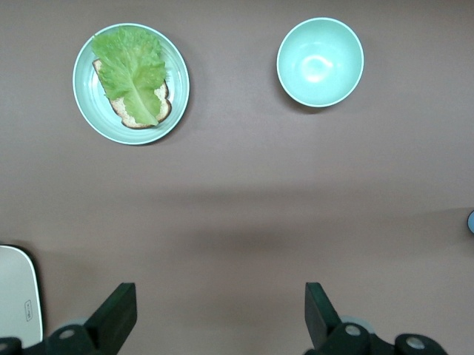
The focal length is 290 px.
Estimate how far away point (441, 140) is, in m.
0.510
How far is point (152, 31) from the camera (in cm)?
46.7
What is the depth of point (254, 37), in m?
0.491
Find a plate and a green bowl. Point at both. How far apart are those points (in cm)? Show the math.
Plate: pixel (94, 106), depth ≈ 50.1 cm
Green bowl: pixel (320, 58), depth ≈ 48.0 cm
Offset across the image ≈ 39.8 cm
Depth offset = 50.1 - 48.0 = 2.1 cm
Straight-line distance = sqrt(offset across the image^2 + depth offset^2) = sqrt(39.8^2 + 2.1^2) = 39.9 cm
